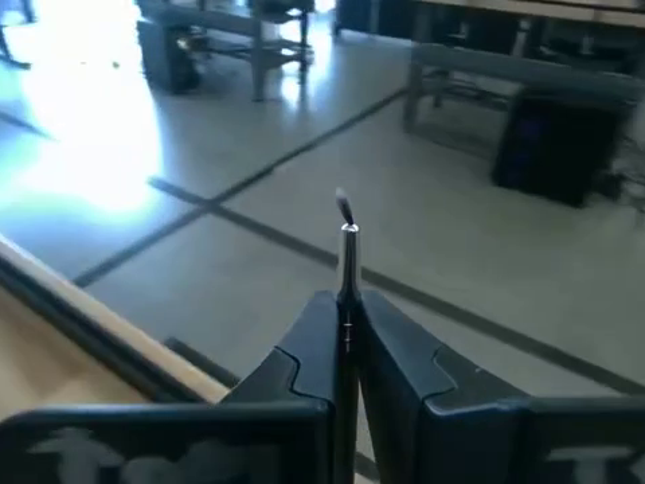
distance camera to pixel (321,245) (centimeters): 187.2
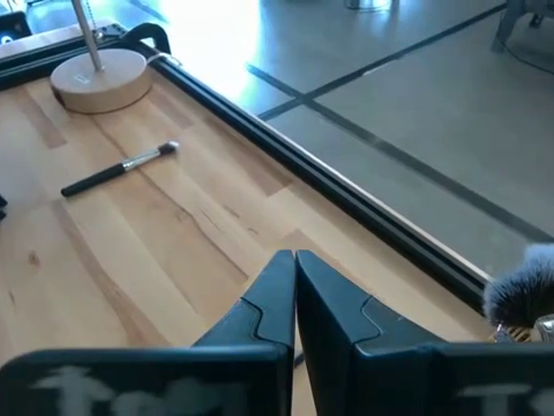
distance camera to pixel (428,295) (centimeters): 32.1
